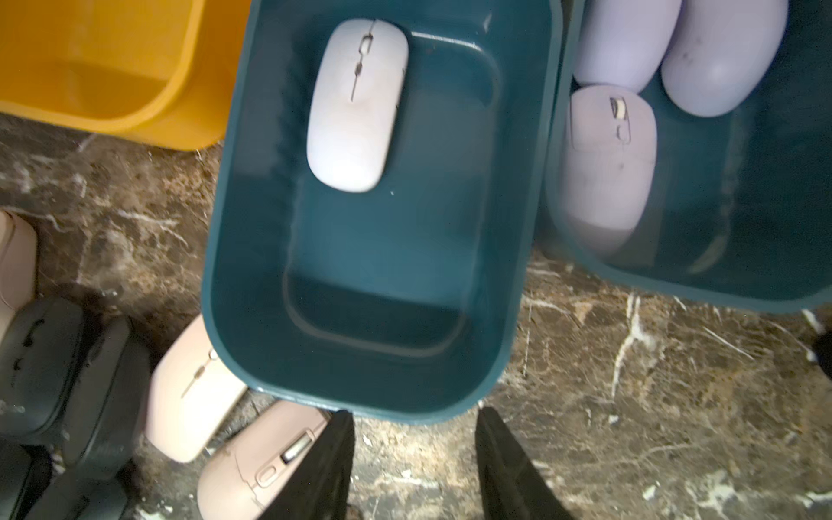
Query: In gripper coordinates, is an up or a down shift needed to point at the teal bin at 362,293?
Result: Down.
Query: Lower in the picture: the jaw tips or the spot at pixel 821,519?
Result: The spot at pixel 821,519.
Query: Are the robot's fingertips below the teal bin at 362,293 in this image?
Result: Yes.
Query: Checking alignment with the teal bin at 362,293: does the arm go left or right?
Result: Left.
